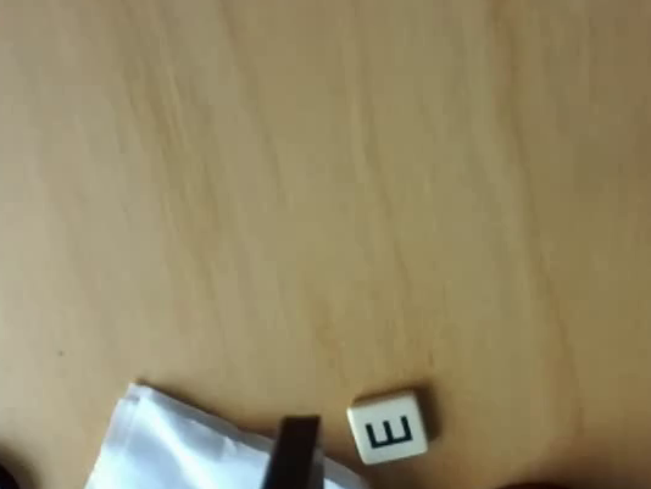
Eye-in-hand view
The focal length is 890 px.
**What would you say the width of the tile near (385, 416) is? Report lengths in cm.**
1.9

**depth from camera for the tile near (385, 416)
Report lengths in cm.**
23.4

